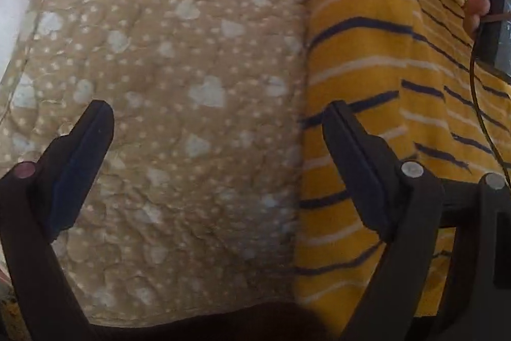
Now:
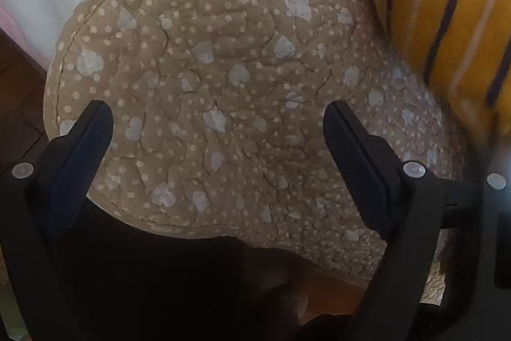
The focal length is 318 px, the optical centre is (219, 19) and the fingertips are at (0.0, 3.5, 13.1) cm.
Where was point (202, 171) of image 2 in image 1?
[143, 268]
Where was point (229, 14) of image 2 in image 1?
[123, 121]
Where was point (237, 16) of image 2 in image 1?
[134, 122]
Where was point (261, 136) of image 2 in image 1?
[207, 220]
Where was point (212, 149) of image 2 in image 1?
[151, 245]
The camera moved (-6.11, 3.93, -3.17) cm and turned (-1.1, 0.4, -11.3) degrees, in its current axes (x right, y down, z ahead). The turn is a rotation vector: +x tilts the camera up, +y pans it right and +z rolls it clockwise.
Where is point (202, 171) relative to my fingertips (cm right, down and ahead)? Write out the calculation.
In image 1: (143, 268)
Lens distortion: too large to triangulate
Depth ~ 16.8 cm
Right of the camera ~ -1.0 cm
Down from the camera ~ 8.7 cm
From the fingertips = (right, down, depth) - fingertips = (-1.0, 8.7, 16.8) - (0.0, 3.5, 13.1) = (-1.0, 5.2, 3.7) cm
Would closing now pinch that exact spot? no
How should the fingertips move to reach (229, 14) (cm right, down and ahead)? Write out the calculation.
In image 1: (123, 121)
Lens distortion: small
With the camera's turn undone = (123, 121) rotated by (1.1, -0.4, 11.3) degrees = (104, 94)
Disparity in x = 104 - 229 = -125 px
Pixels from centre = 104 - 219 = -115 px
Depth = (focal length * move right - pixels from centre * move ahead) / disparity = (318 * (-6.11) - (-115) * (-3.17)) / (-125) = (-1942.98 - 364.55) / (-125) = -2307.53 / (-125) = 18.5 cm
Right of the camera = (x - centre x) * depth / focal length = (229 - 219) * 18.5 / 318 = 0.6 cm
Down from the camera = (y - centre y) * depth / focal length = (14 - 19) * 18.5 / 318 = -0.3 cm
From the fingertips = (right, down, depth) - fingertips = (0.6, -0.3, 18.5) - (0.0, 3.5, 13.1) = (0.6, -3.8, 5.4) cm
Would closing now pinch that exact spot? no
